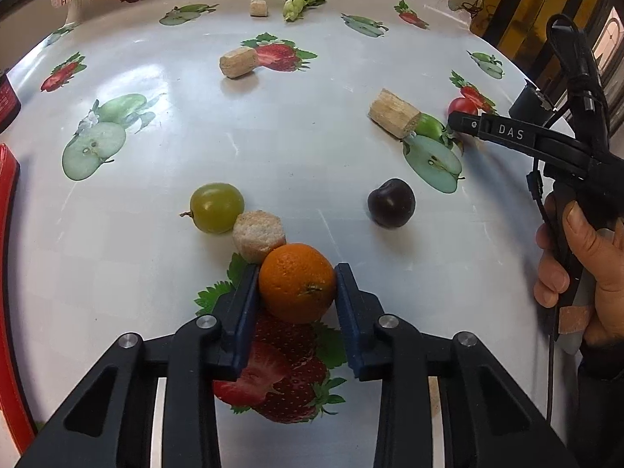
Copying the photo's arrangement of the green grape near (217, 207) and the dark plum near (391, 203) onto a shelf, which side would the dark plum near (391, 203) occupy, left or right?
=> right
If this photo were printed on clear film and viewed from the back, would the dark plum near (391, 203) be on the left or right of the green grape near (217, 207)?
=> left
